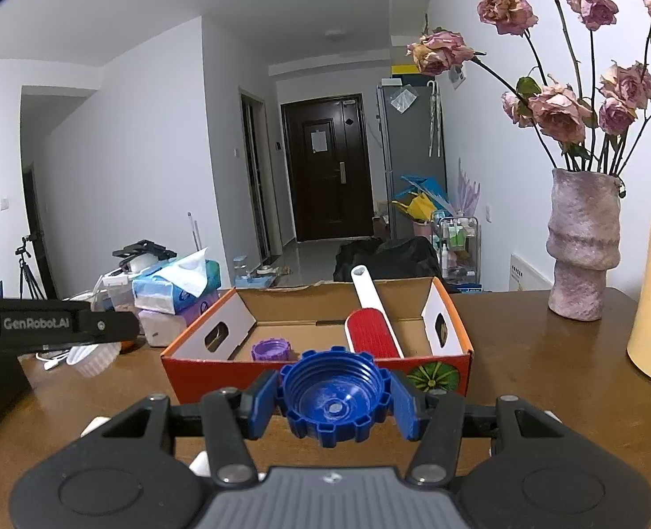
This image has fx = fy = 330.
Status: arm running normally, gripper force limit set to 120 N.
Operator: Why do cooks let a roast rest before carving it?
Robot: Resting helps the meat hold on to its juices when it is cut.
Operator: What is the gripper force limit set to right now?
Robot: The gripper force limit is set to 120 N.
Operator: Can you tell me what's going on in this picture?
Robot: A gripper holds a blue notched cap in front of an open cardboard box on a brown table, with a vase of pink flowers to the right and a hallway with a dark door behind.
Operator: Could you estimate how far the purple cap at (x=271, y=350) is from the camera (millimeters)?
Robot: 446
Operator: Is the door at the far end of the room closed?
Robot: Yes, the dark door at the far end is closed.
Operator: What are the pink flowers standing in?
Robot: They are standing in a pinkish, rough-textured vase on the table.
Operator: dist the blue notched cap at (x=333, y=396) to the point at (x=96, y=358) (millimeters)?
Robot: 145
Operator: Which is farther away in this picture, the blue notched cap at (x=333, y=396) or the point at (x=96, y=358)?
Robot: point at (x=96, y=358)
